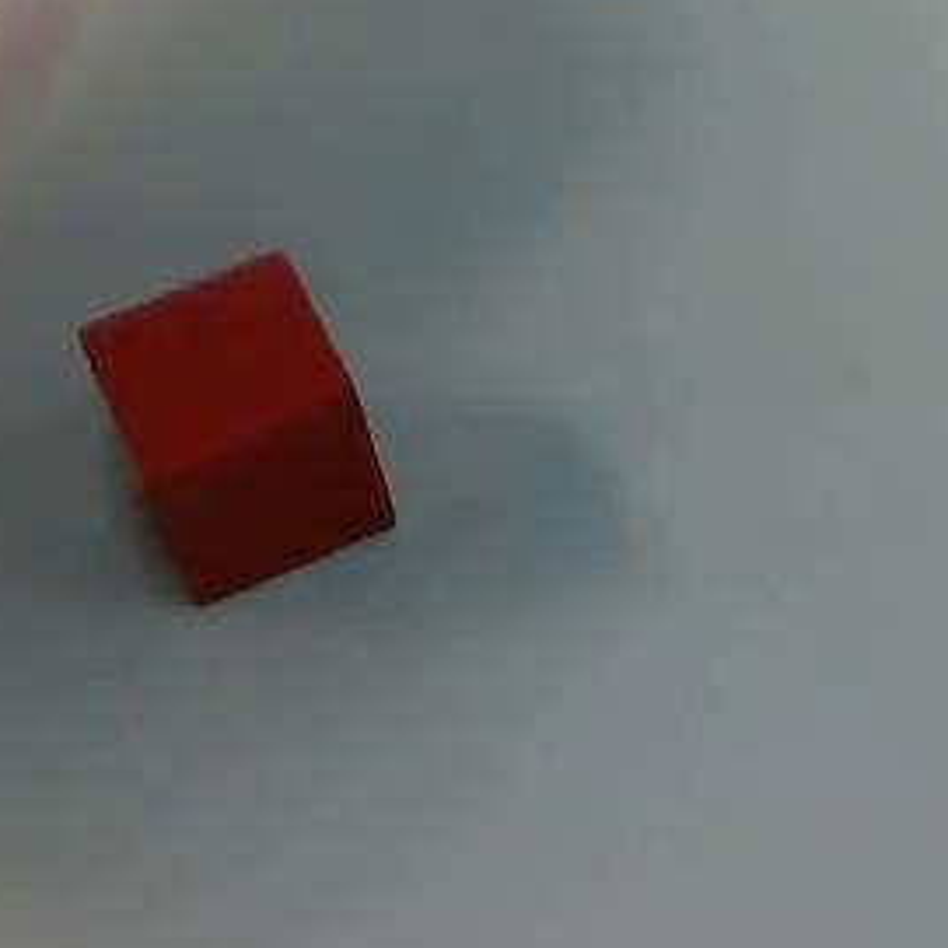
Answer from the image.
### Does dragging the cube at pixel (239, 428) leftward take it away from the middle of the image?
yes

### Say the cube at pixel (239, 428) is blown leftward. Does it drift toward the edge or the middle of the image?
the edge

